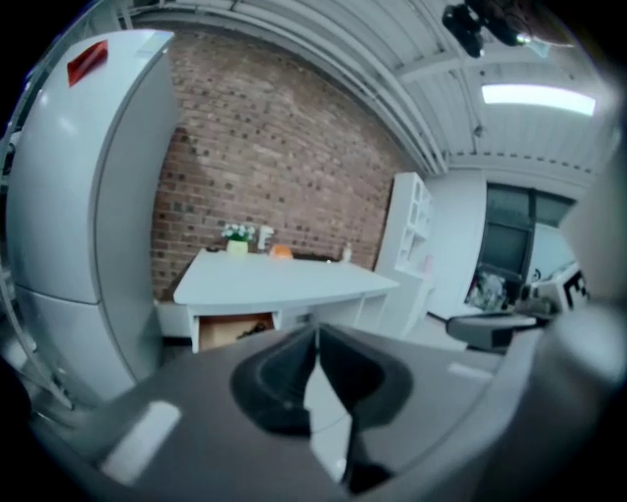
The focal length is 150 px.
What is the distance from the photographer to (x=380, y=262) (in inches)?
66.18

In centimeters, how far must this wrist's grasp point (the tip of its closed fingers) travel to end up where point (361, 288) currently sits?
66.7

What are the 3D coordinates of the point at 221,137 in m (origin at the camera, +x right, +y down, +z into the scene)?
(-0.564, -0.683, 0.676)

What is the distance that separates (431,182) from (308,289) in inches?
117.86

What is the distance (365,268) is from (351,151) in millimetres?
1285

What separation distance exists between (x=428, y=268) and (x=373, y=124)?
2.07 meters

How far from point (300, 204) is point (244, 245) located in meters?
0.51

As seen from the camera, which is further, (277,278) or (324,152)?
(324,152)

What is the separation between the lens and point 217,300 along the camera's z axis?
347 millimetres

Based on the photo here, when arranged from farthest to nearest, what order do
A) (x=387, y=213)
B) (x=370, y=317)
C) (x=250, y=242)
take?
1. (x=387, y=213)
2. (x=370, y=317)
3. (x=250, y=242)

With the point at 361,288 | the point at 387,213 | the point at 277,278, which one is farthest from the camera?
the point at 387,213

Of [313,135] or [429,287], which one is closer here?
[313,135]

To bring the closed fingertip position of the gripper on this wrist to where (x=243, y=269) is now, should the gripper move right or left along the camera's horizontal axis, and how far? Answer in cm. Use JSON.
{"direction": "left", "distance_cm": 33.0}

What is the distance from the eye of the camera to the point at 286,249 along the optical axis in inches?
39.63

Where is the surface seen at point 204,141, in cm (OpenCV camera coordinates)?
(-65.1, -64.0, 62.8)

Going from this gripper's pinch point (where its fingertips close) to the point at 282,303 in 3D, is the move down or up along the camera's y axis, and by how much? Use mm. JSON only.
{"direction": "down", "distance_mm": 144}

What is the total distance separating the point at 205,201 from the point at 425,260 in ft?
8.66

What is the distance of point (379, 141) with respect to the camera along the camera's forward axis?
4.592 feet

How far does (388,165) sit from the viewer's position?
1.57 metres

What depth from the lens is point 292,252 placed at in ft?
3.71

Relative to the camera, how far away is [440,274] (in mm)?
1990

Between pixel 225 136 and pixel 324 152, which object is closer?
pixel 225 136

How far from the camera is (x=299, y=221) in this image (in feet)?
3.63

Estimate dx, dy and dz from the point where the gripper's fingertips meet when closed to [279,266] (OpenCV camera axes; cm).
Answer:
(-20.4, 3.3, 69.1)

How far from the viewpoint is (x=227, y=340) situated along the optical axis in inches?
17.93

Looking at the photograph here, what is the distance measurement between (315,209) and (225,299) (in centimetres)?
96.1

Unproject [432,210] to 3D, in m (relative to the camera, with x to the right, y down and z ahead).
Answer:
(1.888, -0.649, 1.973)
